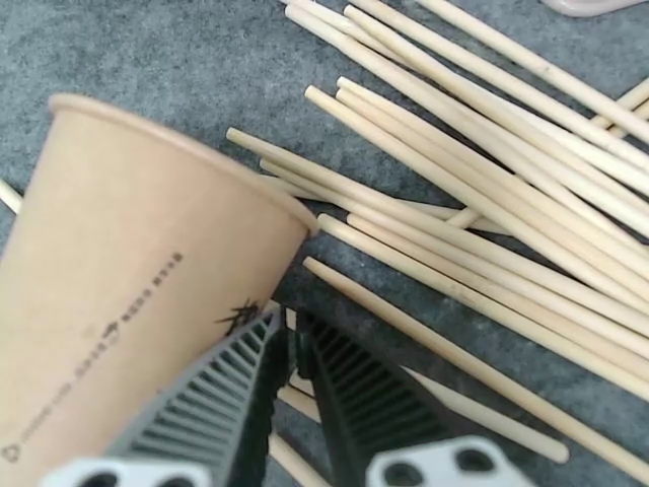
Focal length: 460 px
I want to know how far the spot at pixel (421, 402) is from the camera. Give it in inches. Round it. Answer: about 4 inches
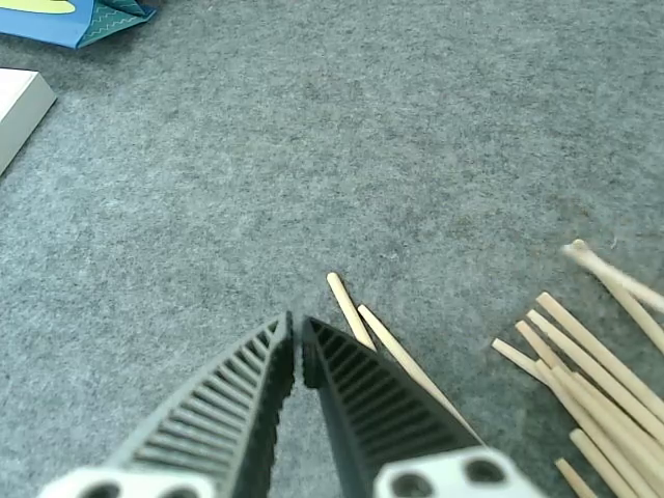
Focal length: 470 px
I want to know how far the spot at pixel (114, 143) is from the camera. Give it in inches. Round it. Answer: about 12 inches
